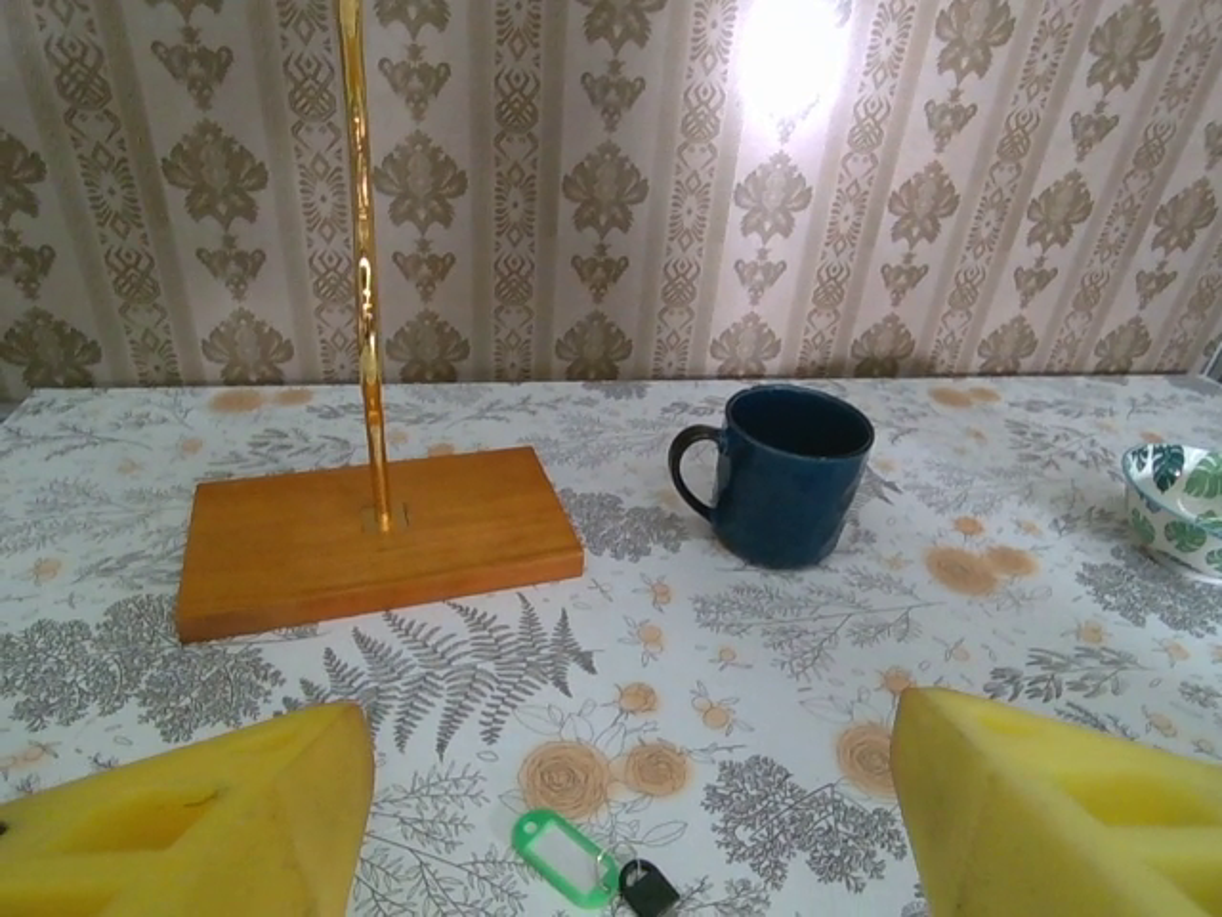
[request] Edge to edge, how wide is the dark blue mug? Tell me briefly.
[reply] Probably around 4.3 in.
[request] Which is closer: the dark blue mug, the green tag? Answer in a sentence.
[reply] I'd say the green tag.
